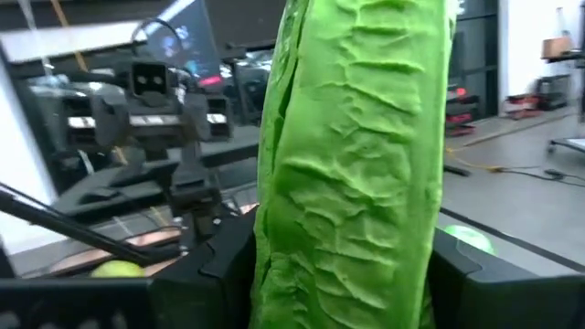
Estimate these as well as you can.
Could you tell me how far apart point (552, 79) and point (520, 27) really are? (Unit: meters) No need to be exact.
=> 0.9
Which object has the greater depth, point (174, 224) or point (333, 97)?
=> point (174, 224)
What distance is point (520, 27) from the camera at? (Unit: meters) No need to be exact.
=> 4.3
What depth does the camera see point (512, 22) at? (Unit: meters) No need to be exact.
=> 4.3
